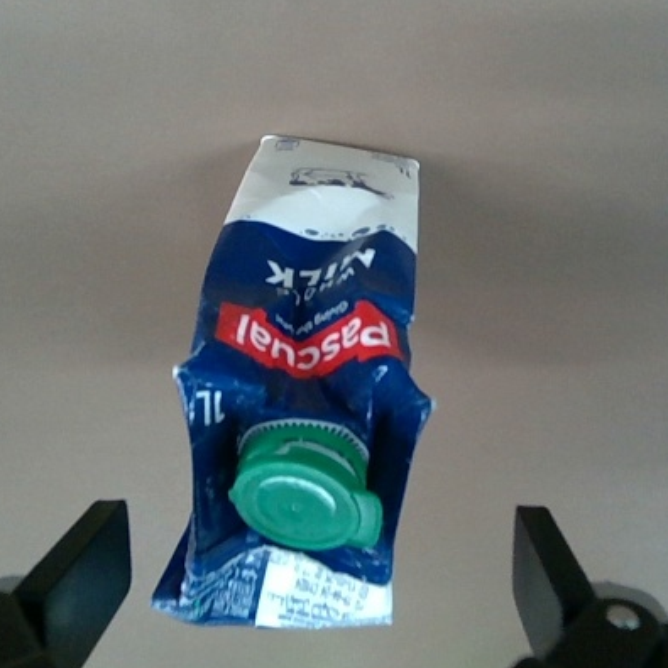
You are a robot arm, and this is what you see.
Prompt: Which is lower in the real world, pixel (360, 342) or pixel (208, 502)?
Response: pixel (360, 342)

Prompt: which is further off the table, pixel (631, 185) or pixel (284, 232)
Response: pixel (284, 232)

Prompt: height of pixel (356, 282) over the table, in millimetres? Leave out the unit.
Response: 142

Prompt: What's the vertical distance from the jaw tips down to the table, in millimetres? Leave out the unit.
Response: 184

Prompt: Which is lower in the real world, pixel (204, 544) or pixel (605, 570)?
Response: pixel (605, 570)

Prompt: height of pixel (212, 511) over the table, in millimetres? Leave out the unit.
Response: 191

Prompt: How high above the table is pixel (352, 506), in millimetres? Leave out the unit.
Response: 197

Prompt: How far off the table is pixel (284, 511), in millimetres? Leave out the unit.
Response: 195

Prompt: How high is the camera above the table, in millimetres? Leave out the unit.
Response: 300

